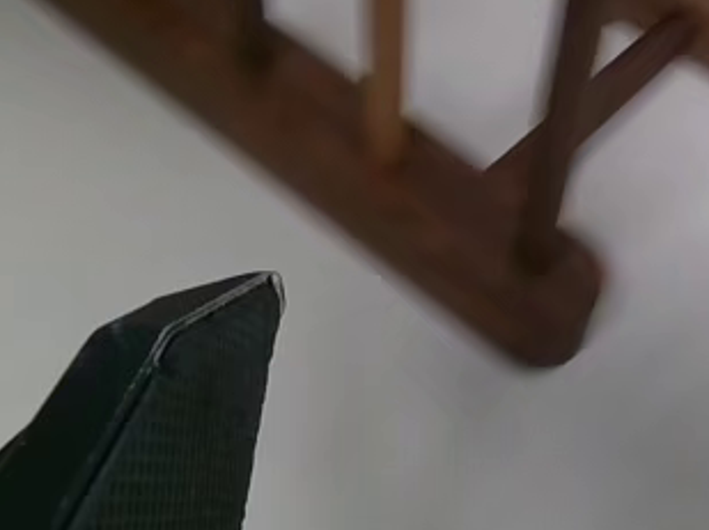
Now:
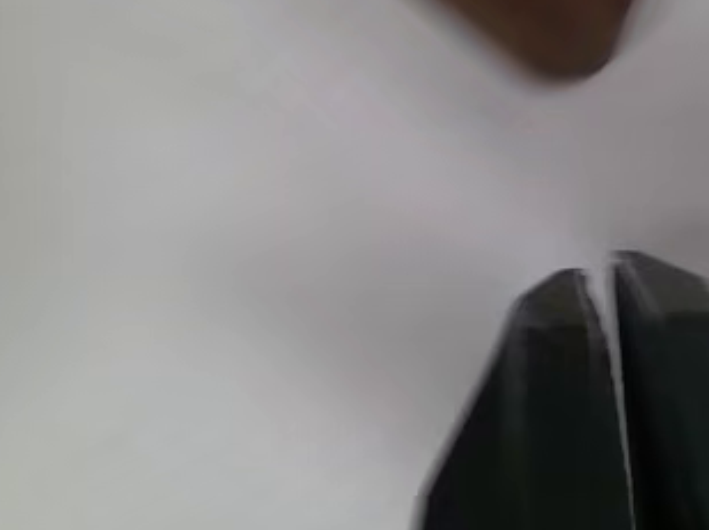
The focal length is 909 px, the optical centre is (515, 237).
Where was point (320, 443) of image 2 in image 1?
out of view
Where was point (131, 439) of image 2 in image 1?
out of view
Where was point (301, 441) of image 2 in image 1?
out of view
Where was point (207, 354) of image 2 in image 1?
out of view
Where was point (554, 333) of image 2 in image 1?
on the gripper
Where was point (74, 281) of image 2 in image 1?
out of view
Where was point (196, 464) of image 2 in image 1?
out of view
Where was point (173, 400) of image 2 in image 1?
out of view
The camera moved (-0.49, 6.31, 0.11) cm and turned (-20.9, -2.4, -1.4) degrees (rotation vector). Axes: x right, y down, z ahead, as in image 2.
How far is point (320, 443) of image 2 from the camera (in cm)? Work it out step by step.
In image 1: out of view, so can't triangulate
Depth by eye ≈ 12.2 cm
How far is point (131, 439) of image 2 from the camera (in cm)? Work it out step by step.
In image 1: out of view, so can't triangulate
Depth by eye ≈ 12.5 cm
